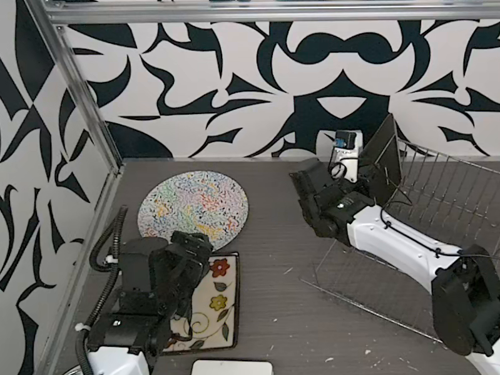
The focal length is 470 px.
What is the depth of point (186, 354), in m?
0.88
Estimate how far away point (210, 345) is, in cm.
88.4
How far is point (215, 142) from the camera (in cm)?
124.0
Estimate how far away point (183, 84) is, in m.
1.12
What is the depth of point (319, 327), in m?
0.95
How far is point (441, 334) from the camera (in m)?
0.66
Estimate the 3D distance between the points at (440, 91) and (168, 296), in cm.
80.6
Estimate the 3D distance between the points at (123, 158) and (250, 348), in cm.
68.5
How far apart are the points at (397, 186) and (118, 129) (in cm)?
71.8
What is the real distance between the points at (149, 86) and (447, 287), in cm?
85.9
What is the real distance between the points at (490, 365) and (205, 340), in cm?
51.2
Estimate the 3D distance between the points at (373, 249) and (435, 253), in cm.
10.9
